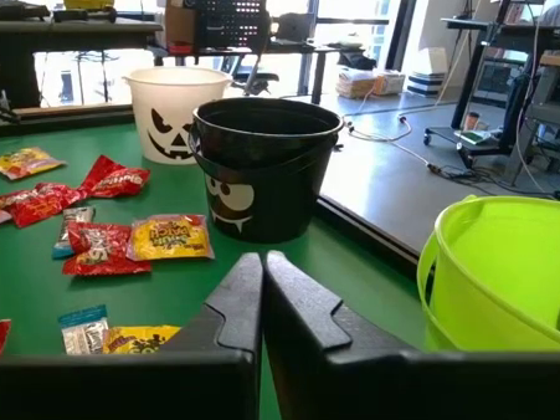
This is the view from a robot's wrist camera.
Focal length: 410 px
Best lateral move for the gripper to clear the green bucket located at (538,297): left.
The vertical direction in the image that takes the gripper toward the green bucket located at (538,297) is down.
